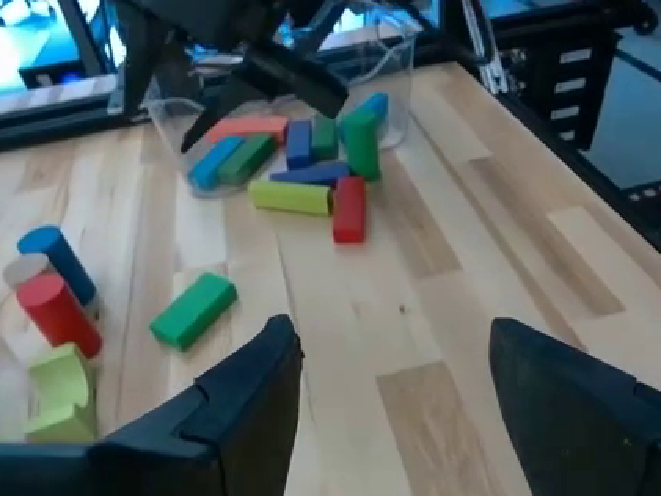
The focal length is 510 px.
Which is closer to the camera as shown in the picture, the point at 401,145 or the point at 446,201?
the point at 446,201

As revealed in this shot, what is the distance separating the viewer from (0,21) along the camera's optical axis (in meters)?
3.822

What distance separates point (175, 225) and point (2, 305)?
0.492 ft

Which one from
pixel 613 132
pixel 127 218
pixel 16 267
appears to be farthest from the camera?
pixel 613 132

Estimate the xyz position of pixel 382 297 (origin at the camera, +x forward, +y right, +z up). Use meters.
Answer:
(0.370, 0.038, -0.036)

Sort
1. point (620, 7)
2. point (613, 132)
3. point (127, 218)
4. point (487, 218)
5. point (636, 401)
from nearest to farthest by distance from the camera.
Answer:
point (636, 401)
point (487, 218)
point (127, 218)
point (620, 7)
point (613, 132)

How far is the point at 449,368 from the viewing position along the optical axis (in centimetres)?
31.7

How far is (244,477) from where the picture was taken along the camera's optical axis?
6.7 cm

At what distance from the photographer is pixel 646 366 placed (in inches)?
11.69

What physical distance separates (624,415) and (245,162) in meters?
0.467

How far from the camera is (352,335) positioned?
1.138ft

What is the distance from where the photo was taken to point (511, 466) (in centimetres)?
26.5

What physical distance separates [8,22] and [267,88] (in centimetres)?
454.7

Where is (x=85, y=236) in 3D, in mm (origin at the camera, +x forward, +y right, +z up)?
(473, -224, 11)

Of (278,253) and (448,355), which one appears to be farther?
(278,253)

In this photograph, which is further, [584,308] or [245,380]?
[584,308]

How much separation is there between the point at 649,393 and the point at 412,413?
24.0 centimetres

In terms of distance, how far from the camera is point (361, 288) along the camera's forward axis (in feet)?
1.244

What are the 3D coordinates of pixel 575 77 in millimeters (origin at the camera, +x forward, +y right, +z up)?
(690, 338, 235)

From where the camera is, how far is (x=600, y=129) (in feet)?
6.180

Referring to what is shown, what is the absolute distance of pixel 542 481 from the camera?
82 millimetres

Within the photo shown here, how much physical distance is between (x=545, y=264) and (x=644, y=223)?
9.1 centimetres

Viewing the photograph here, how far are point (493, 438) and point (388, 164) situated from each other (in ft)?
0.965
